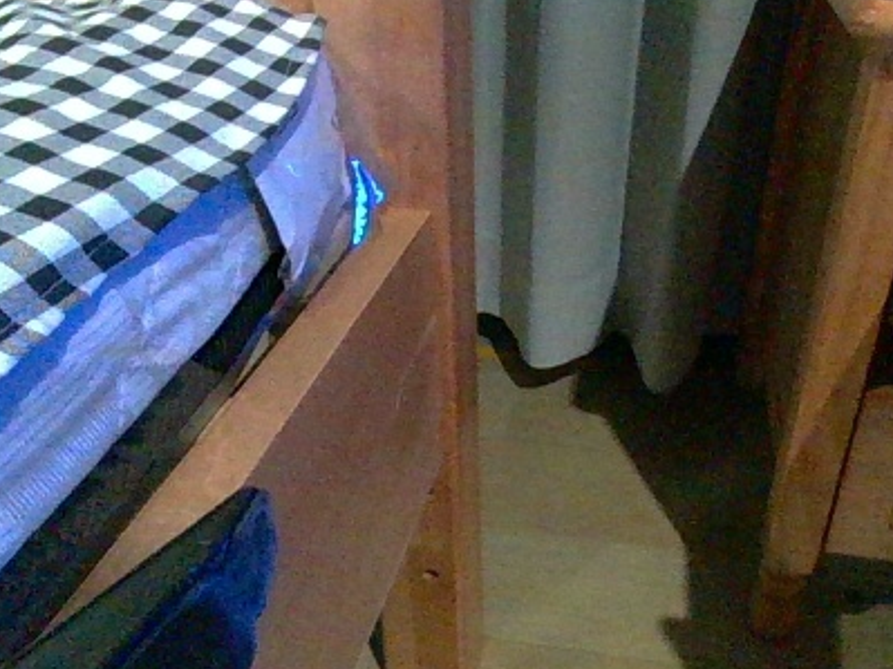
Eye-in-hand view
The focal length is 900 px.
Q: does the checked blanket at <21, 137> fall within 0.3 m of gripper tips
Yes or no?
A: yes
